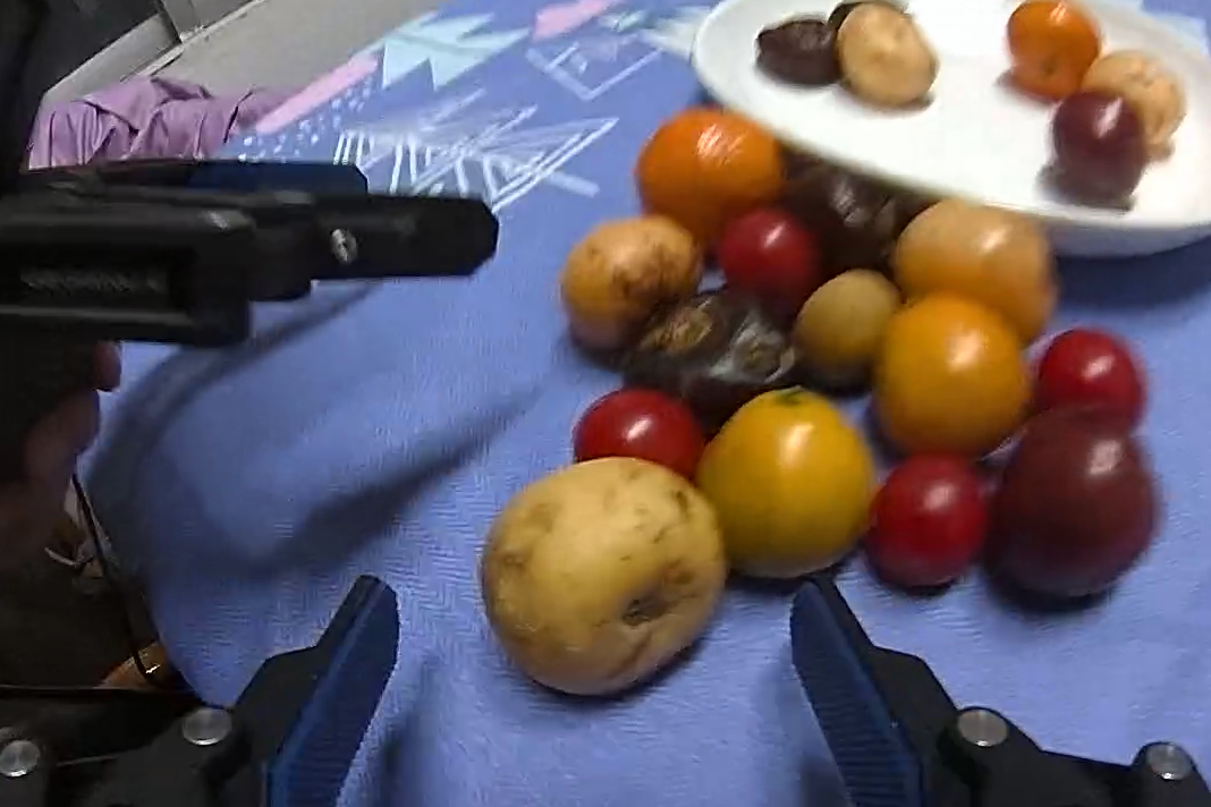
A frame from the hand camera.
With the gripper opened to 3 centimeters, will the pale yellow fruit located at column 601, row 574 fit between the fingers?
nope
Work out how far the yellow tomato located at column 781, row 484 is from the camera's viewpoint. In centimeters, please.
12.9
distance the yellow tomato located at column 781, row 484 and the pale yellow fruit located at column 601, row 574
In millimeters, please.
40
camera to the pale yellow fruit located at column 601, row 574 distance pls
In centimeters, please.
11.5
